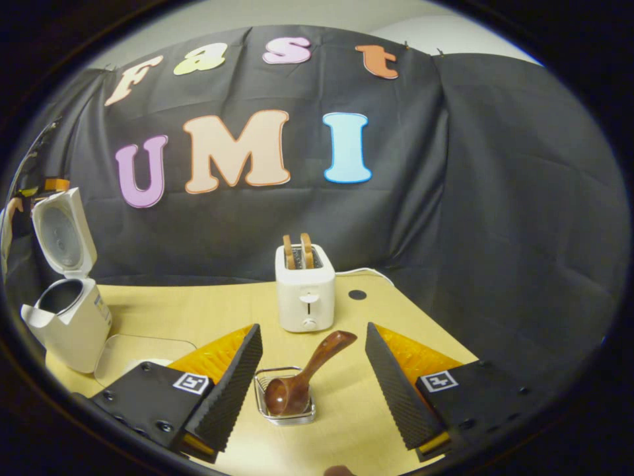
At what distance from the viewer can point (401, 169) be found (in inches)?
28.93

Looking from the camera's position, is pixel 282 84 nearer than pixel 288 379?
No

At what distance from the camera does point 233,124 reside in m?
0.60

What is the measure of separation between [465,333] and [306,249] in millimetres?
795

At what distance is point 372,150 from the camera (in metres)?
0.72

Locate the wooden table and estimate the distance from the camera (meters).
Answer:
(210, 307), 0.508 meters

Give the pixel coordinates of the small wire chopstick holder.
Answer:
(261, 387)

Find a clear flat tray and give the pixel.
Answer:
(137, 350)

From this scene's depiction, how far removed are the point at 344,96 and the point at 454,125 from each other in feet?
1.63

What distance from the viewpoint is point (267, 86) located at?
58.0 centimetres

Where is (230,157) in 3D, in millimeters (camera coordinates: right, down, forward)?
(-292, -314, 632)

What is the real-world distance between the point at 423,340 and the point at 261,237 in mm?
634

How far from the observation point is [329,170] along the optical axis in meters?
0.72

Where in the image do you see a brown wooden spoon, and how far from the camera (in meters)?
(306, 373), 0.214 meters

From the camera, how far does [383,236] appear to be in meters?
0.80

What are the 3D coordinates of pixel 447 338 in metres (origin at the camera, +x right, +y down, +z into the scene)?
(0.316, 0.270, 0.385)

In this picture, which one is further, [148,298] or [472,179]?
[472,179]

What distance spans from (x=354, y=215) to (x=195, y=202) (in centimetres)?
57.7

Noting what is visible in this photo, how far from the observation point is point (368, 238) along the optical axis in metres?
0.79

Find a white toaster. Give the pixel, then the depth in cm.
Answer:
(306, 297), 40.0 cm

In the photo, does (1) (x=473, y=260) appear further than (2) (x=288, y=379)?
Yes

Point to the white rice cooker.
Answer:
(74, 324)

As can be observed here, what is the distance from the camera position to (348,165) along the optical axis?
72.0cm
